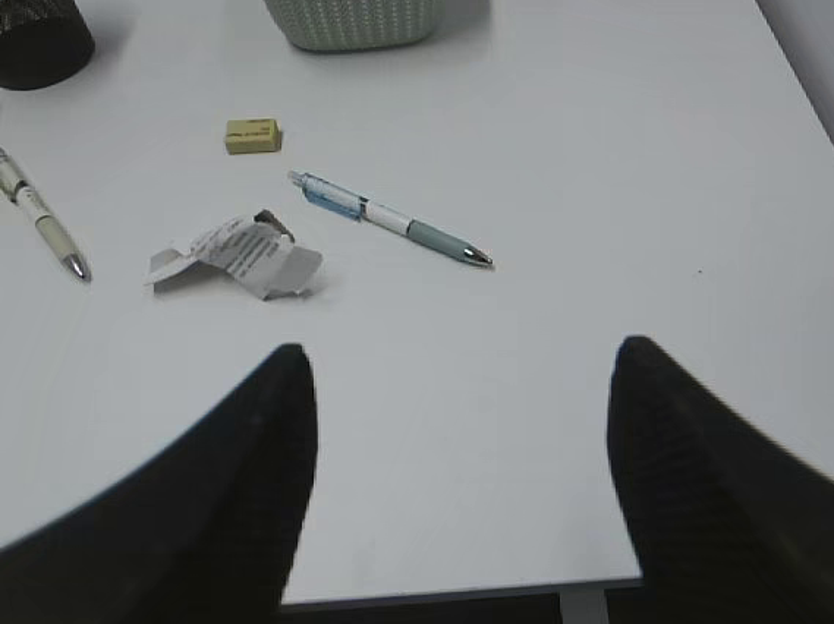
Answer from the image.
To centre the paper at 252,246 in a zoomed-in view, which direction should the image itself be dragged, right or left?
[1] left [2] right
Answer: [2]
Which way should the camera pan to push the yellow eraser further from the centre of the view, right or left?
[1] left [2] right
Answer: [2]
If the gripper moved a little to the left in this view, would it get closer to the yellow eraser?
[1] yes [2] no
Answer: [1]
